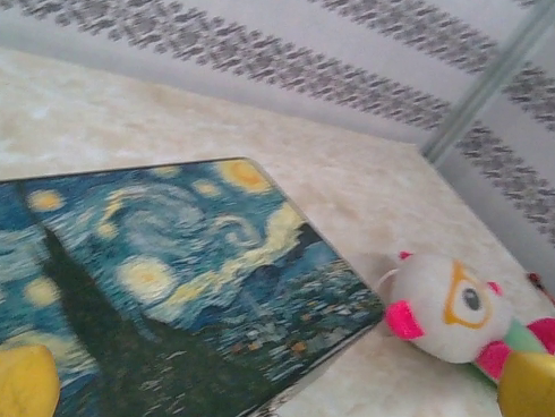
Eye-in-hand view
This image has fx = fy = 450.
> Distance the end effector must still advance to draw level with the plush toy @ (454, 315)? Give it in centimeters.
Roughly 24.8 centimeters.
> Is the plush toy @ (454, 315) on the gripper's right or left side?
I'm going with right.
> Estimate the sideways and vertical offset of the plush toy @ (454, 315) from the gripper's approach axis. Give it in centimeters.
It's 15.9 centimeters to the right and 18.9 centimeters down in the gripper's frame.
